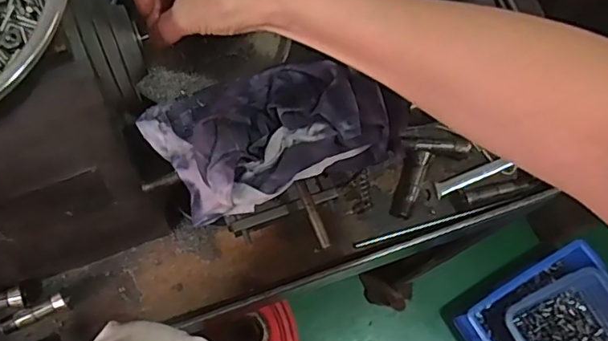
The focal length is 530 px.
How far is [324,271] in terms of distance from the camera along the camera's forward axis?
0.55 m

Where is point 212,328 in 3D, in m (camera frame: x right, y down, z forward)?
(-0.150, 0.258, 0.832)

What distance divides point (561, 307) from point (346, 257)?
814mm

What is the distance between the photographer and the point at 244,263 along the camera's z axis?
0.56 m

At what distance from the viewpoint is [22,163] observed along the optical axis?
36.4cm

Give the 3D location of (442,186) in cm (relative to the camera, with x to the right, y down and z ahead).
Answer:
(14.7, 2.0, 59.8)

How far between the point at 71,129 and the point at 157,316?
0.25 m

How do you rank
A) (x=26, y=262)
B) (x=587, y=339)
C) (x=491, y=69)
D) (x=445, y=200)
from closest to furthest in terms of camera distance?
(x=491, y=69) < (x=26, y=262) < (x=445, y=200) < (x=587, y=339)

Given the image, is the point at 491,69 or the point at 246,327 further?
the point at 246,327

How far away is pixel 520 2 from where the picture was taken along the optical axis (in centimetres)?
54.2

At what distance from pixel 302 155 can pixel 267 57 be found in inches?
5.48

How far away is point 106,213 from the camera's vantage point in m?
0.47

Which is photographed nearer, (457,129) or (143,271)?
(457,129)

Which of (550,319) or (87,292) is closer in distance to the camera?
(87,292)

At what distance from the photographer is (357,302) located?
120.0 centimetres

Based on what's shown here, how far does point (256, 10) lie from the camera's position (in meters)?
0.33

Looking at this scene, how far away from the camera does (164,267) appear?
0.55 metres

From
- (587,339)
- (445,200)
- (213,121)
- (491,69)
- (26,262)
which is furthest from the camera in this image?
(587,339)

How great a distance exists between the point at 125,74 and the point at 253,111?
0.09 metres

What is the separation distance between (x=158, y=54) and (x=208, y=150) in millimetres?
139

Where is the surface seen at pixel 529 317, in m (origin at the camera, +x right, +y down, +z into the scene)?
(0.475, 0.316, 1.161)

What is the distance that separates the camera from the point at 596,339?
3.790ft

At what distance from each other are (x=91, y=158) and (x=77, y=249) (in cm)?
17.5
